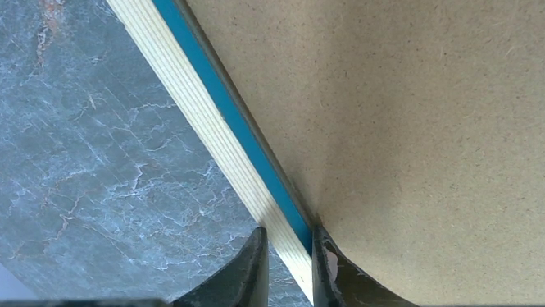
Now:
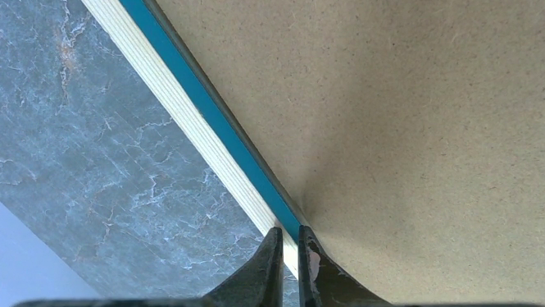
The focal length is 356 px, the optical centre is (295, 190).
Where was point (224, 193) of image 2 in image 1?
[227, 188]
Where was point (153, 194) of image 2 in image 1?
[136, 185]
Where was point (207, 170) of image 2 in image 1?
[212, 161]
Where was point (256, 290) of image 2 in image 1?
on the gripper
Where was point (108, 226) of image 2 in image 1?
[67, 220]
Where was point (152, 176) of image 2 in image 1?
[139, 165]
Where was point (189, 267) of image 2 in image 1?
[164, 267]
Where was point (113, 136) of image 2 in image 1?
[96, 116]
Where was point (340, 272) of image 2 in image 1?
on the gripper
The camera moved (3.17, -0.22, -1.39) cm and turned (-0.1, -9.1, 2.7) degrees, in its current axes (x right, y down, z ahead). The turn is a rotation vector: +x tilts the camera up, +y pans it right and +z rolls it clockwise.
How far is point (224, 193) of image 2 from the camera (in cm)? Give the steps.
Match in image 1: (227, 188)
Lens distortion: small
Corrected for the turn = (227, 188) rotated by (0.1, 9.1, -2.7) degrees = (284, 189)
Shift in x = 284 - 224 = 60 px
Pixels from centre = 284 - 295 = -11 px
Depth = (focal length * move right - pixels from centre * move ahead) / shift = (356 * 3.17 - (-11) * (-1.39)) / 60 = (1128.52 - 15.29) / 60 = 1113.23 / 60 = 18.6 cm
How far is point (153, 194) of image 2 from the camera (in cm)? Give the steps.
Match in image 1: (136, 185)
Lens distortion: small
Corrected for the turn = (136, 185) rotated by (0.1, 9.1, -2.7) degrees = (200, 190)
Shift in x = 200 - 153 = 47 px
Pixels from centre = 200 - 295 = -95 px
Depth = (focal length * move right - pixels from centre * move ahead) / shift = (356 * 3.17 - (-95) * (-1.39)) / 47 = (1128.52 - 132.05) / 47 = 996.47 / 47 = 21.2 cm
